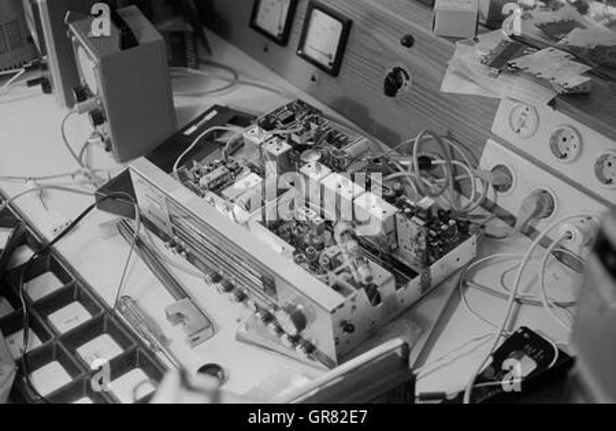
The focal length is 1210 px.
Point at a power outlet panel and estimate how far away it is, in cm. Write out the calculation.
Position in the image: (535, 182)
Edge pixels: (482, 158), (604, 212)
Apparent size = √((604 - 482)² + (212 - 158)²) = 133 px
True size ≈ 20.0 cm
Depth = focal length · true size / apparent size = 1210 · 20.0 / 133 = 182.0 cm
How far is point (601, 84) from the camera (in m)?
1.778
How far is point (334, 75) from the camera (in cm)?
208.6
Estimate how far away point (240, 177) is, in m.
1.827
